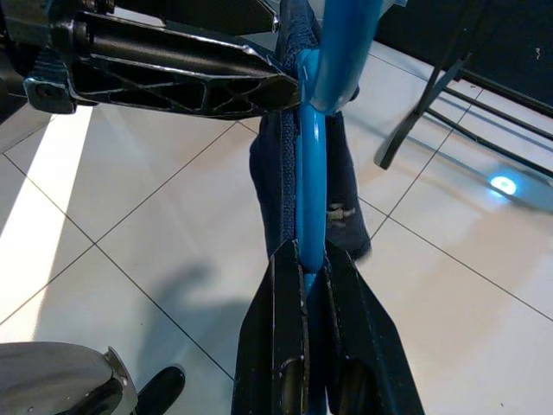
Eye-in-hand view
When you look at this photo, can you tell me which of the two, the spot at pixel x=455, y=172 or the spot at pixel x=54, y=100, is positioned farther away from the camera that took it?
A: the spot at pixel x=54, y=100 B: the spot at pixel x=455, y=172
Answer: B
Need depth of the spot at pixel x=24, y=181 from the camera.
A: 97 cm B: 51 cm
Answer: A
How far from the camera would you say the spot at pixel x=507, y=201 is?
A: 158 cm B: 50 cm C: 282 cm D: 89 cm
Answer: D
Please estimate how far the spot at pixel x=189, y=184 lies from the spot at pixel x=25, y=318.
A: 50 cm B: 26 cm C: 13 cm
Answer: A
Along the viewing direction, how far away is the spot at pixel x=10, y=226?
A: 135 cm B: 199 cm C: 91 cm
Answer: C
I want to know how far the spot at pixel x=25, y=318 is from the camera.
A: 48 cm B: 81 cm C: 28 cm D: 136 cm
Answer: B
